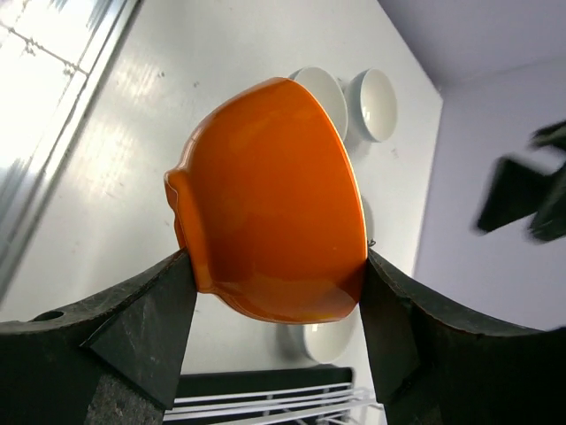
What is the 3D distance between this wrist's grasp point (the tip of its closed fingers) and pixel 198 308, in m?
0.29

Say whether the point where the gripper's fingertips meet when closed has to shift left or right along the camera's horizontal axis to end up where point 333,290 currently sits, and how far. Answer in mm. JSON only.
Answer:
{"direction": "right", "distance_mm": 21}

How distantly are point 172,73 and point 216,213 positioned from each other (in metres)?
0.32

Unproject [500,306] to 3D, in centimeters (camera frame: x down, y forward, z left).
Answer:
(18.1, 64.7, -39.6)

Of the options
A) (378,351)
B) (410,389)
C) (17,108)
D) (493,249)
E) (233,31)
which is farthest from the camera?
(493,249)

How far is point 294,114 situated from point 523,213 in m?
0.29

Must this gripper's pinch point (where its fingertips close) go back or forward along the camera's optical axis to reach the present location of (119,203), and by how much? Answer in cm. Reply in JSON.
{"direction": "forward", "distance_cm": 19.4}

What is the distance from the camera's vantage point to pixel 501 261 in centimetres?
67.4

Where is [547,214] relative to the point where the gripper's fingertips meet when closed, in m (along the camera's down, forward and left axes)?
(-0.016, 0.085, -0.181)

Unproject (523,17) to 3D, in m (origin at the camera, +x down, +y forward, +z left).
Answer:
(-0.385, 0.684, -0.466)

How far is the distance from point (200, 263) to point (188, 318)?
22 mm

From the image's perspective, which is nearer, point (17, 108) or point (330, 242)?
point (330, 242)

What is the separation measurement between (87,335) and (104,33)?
0.36 m

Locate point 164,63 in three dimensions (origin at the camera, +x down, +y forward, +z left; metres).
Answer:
(-0.160, 0.374, 0.136)

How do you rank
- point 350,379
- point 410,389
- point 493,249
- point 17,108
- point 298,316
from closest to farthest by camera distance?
point 410,389
point 298,316
point 17,108
point 350,379
point 493,249

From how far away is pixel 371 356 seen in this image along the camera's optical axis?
0.12 m

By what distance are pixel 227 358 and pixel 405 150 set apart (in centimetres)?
56.2

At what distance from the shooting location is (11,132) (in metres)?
0.28

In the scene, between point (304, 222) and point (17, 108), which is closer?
point (304, 222)

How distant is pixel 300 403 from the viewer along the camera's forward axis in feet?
1.44

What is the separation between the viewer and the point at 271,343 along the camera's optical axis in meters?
0.48

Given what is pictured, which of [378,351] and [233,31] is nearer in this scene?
[378,351]

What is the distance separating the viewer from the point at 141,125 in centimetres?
35.8

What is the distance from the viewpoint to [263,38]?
1.556 ft

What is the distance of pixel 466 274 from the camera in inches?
27.99

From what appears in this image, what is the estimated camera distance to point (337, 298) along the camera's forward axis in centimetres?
12.8

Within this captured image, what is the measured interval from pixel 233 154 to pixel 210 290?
5.3 centimetres
